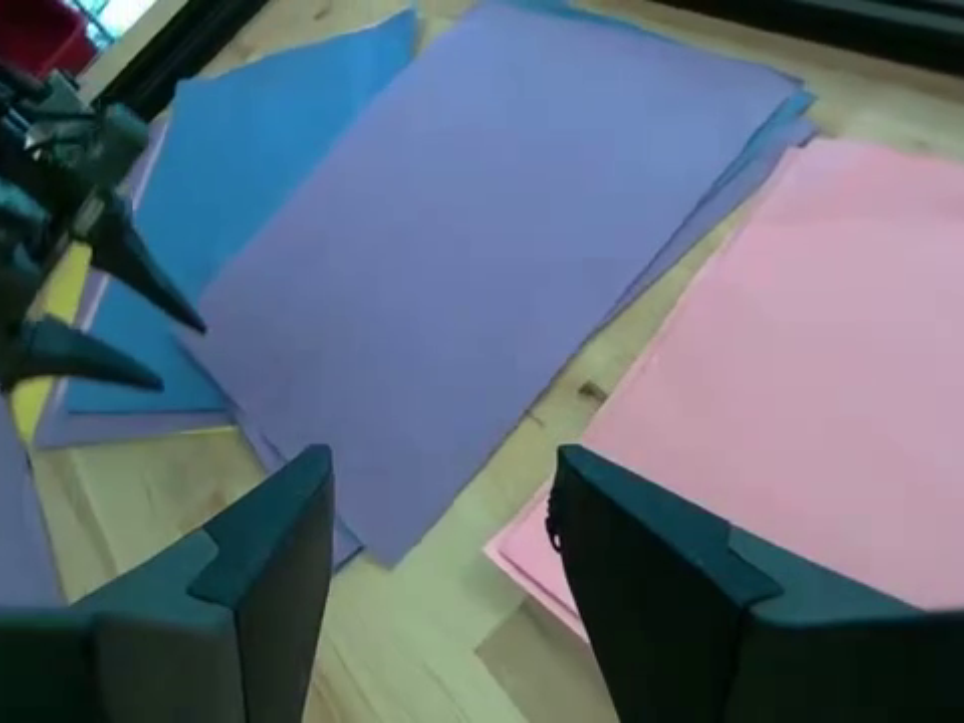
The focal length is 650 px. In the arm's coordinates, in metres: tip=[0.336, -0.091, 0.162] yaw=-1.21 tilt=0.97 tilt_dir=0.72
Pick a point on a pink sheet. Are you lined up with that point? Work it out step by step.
Pink sheet: at (820, 404)
Spot straight below the gripper: (631, 620)
Gap right in the image ≈ 0.083 m
Gap up in the image ≈ 0.071 m
Image right, in the arm's axes = (cos(yaw), sin(yaw)) = (cos(-1.21), sin(-1.21)) = (0.353, -0.936)
Image up, in the arm's axes = (-sin(yaw), cos(yaw)) = (0.936, 0.353)
Move = gap right × image right + gap up × image up = 0.083 × (0.353, -0.936) + 0.071 × (0.936, 0.353) = (0.096, -0.053) m
Target = tip + move = (0.336, -0.091) + (0.096, -0.053) = (0.432, -0.144) m
Length of the move = √(0.096² + (-0.053)²) = 0.110 m
Lined up (within 0.02 m)? 0.110 ≥ 0.02, so no
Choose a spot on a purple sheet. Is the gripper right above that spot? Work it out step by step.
Purple sheet: at (462, 242)
Spot straight below the gripper: (631, 620)
Gap right in the image ≈ -0.054 m
Gap up in the image ≈ 0.201 m
Image right, in the arm's axes = (cos(yaw), sin(yaw)) = (cos(-1.21), sin(-1.21)) = (0.353, -0.936)
Image up, in the arm's axes = (-sin(yaw), cos(yaw)) = (0.936, 0.353)
Move = gap right × image right + gap up × image up = -0.054 × (0.353, -0.936) + 0.201 × (0.936, 0.353) = (0.169, 0.121) m
Target = tip + move = (0.336, -0.091) + (0.169, 0.121) = (0.505, 0.030) m
Length of the move = √(0.169² + 0.121²) = 0.208 m
Lined up (within 0.02 m)? 0.208 ≥ 0.02, so no
